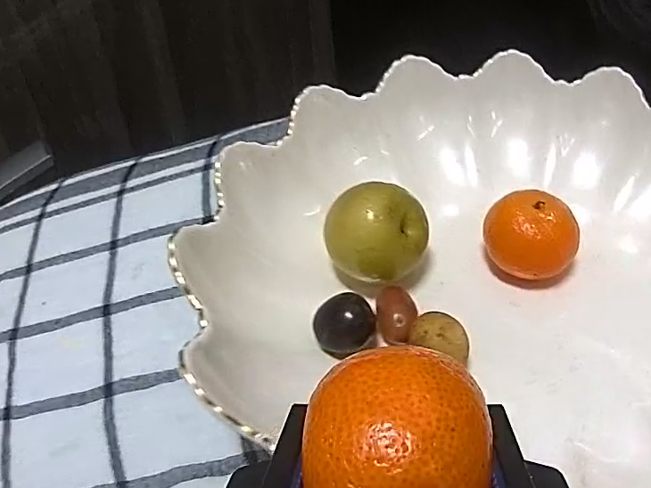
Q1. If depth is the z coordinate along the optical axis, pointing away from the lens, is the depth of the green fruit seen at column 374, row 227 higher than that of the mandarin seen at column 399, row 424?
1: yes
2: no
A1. 1

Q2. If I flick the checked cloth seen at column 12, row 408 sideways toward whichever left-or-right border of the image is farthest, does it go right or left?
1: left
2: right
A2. 2

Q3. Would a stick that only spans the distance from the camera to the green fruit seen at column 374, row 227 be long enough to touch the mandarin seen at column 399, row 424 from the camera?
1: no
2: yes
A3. 2

